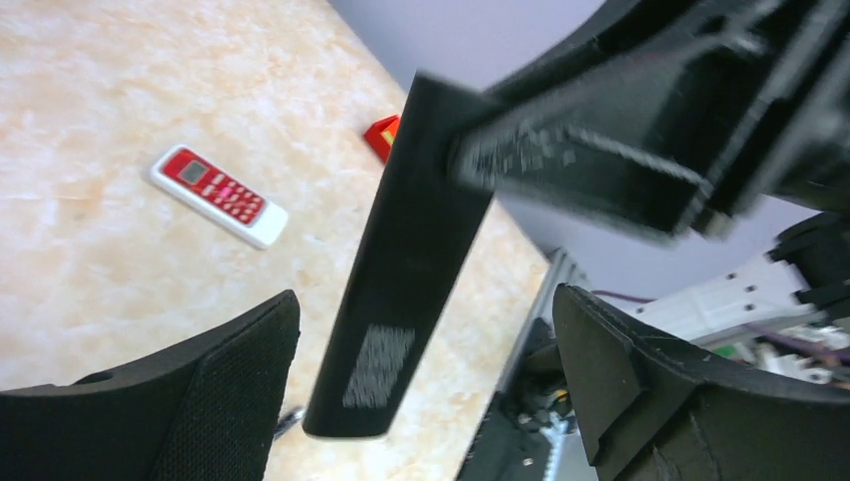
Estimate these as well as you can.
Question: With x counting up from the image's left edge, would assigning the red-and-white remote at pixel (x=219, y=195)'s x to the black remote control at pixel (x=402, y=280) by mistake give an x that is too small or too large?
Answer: too small

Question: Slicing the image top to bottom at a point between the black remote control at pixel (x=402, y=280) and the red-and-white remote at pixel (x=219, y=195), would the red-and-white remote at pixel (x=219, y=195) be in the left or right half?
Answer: left

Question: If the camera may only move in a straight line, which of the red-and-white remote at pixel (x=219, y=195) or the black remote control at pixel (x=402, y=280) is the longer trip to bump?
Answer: the red-and-white remote

